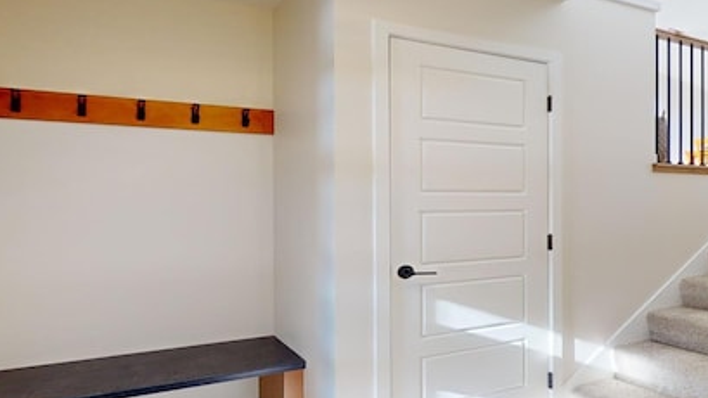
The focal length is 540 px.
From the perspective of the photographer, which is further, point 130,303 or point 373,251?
point 130,303

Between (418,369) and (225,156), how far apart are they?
165 cm

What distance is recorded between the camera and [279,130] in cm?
327

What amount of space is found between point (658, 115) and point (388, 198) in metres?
2.32

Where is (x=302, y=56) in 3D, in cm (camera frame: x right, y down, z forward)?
(-26, -76, 292)

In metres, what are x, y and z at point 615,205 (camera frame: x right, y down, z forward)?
(1.67, 0.04, 3.26)

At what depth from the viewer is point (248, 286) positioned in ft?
11.0

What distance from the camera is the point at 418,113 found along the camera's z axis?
2.68m

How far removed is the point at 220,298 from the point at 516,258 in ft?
5.69

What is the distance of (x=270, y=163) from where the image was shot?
3385mm

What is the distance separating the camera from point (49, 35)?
2.99 m

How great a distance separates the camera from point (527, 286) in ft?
9.69

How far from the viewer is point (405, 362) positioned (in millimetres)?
2662

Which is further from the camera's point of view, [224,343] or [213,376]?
[224,343]

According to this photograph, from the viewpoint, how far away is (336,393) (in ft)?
8.25

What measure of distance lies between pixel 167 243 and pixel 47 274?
57 cm

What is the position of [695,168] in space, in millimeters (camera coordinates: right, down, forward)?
(2412, -215, 3542)

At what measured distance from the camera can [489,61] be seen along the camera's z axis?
9.30 feet

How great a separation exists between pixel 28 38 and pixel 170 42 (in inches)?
25.8

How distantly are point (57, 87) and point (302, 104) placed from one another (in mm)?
1245

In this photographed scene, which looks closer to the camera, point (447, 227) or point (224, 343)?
point (447, 227)
